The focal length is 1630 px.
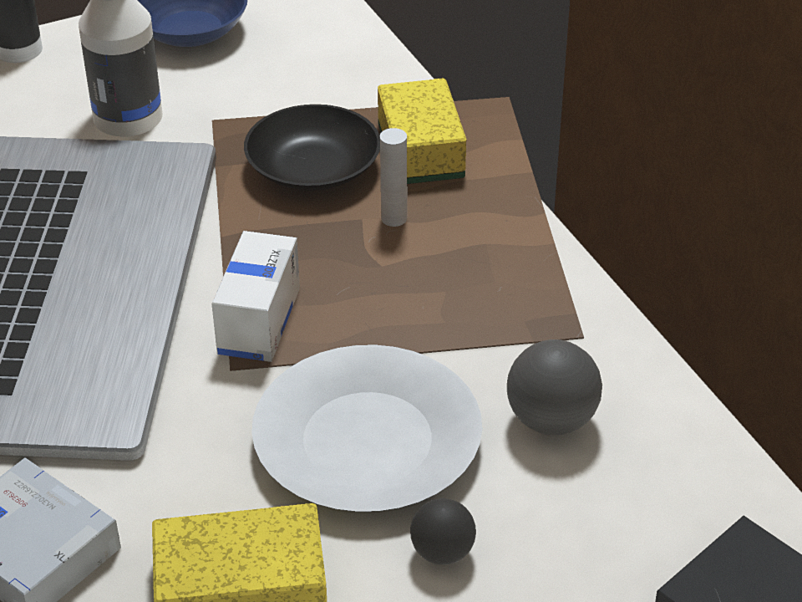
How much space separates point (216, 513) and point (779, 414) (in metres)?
0.827

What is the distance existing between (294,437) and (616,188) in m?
0.841

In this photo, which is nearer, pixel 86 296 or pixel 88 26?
pixel 86 296

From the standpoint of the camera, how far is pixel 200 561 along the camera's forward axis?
3.358 ft

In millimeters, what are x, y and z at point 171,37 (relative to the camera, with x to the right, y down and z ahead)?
(-209, -241, 1488)

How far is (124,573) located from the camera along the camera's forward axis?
3.476 feet

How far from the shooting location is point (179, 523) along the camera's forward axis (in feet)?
3.434

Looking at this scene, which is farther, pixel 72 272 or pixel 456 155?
pixel 456 155

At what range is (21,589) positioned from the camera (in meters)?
1.014

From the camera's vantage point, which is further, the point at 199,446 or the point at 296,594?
the point at 199,446

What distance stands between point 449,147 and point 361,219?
95 millimetres

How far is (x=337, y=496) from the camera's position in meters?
1.091

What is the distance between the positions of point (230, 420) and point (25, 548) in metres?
0.186

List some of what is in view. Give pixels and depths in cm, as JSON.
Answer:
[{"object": "cylinder", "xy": [393, 176], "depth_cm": 129.0}, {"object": "box", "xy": [256, 296], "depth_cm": 118.2}]

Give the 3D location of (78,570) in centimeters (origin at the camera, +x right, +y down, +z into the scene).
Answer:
(-20.7, 17.3, 104.7)

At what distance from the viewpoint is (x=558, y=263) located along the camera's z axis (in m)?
1.288

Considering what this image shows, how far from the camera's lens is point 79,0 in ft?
9.241

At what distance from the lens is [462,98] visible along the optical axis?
259.2 cm
